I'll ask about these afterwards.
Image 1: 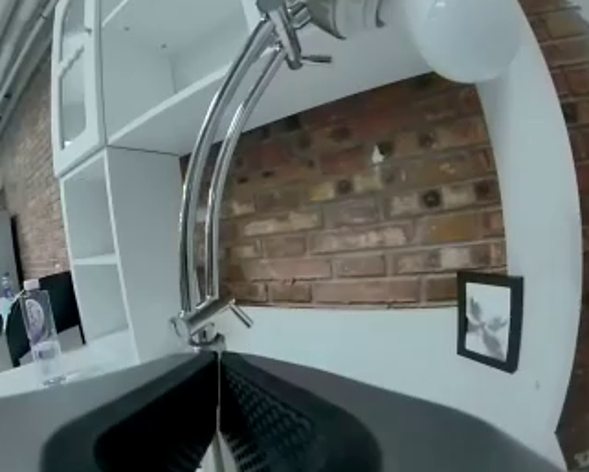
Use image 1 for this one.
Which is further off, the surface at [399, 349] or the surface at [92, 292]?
the surface at [92, 292]
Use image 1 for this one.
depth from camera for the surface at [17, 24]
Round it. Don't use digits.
eighty-six centimetres
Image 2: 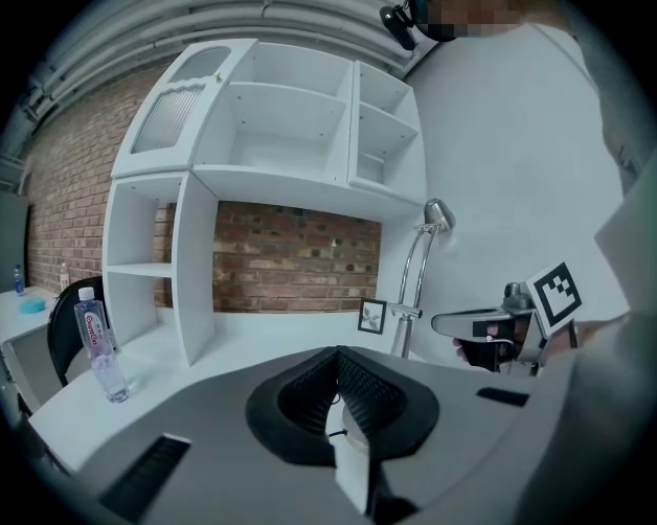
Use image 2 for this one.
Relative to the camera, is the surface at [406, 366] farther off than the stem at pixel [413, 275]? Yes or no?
no
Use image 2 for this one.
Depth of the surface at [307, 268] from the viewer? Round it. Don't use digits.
sixty-eight centimetres
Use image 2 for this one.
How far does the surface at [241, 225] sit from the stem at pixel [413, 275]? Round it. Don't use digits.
sixty-nine centimetres
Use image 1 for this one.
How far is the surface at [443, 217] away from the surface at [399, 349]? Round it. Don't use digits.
twenty-seven centimetres
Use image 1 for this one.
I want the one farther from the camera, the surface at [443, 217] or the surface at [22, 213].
the surface at [22, 213]
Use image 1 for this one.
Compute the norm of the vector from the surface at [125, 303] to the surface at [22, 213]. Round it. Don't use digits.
two hundred eighteen centimetres
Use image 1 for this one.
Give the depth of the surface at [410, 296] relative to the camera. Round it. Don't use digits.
fifty-nine centimetres
